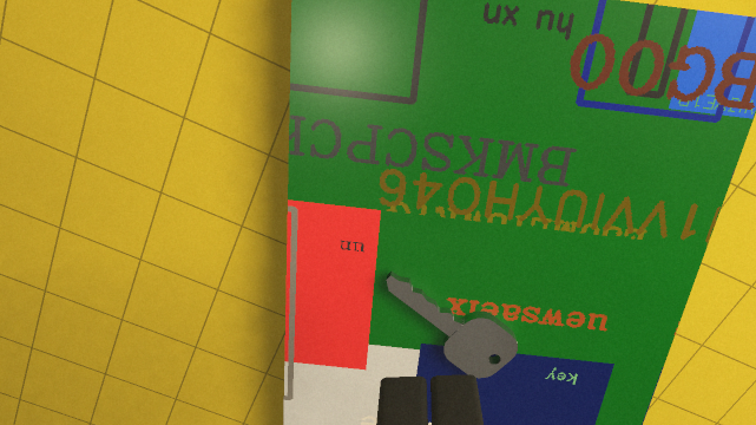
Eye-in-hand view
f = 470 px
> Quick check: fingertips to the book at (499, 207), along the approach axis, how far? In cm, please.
5.1 cm.
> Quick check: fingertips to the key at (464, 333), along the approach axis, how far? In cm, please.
4.8 cm.
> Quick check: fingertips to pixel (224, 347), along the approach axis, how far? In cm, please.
6.5 cm.
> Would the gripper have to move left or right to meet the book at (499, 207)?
Right.
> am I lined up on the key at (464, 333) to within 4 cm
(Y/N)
Y.
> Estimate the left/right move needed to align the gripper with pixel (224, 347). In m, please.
Left 0.071 m.
